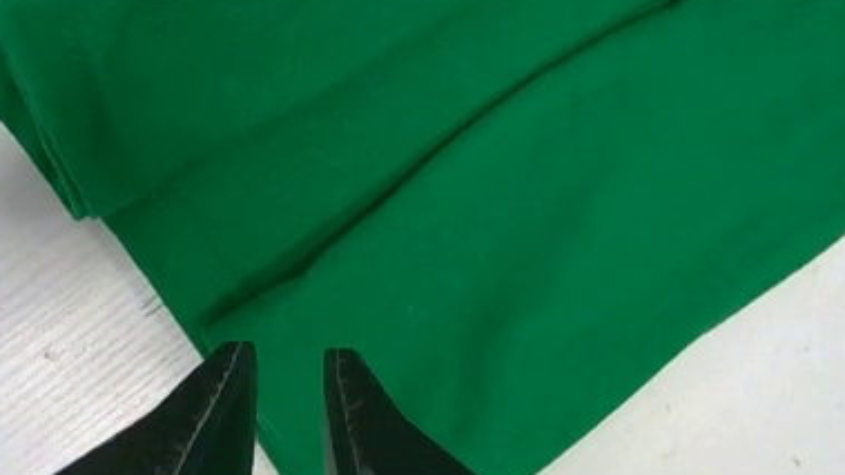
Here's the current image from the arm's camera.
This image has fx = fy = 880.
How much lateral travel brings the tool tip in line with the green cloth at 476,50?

From here, 1.8in to the right.

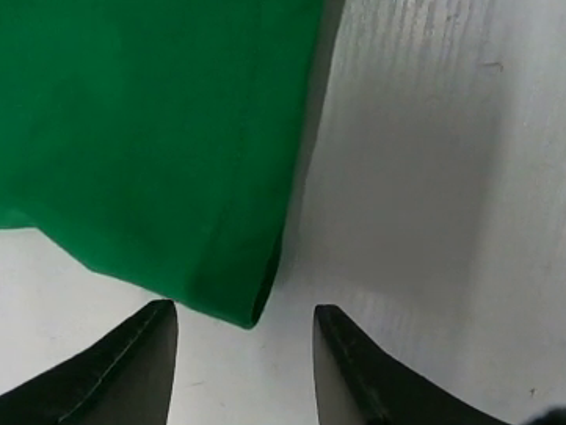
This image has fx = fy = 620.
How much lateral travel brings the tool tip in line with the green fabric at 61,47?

From here, 2.0in to the left.

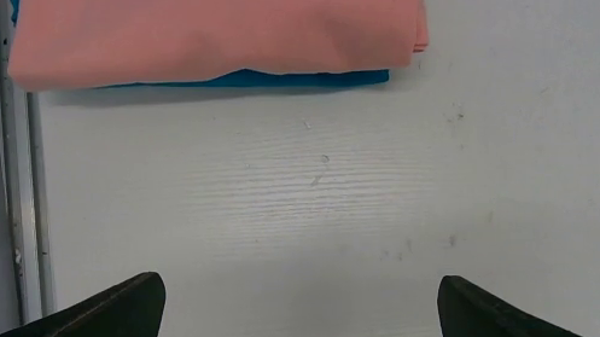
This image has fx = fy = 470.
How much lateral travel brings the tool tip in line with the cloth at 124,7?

From here, 4.1in to the left.

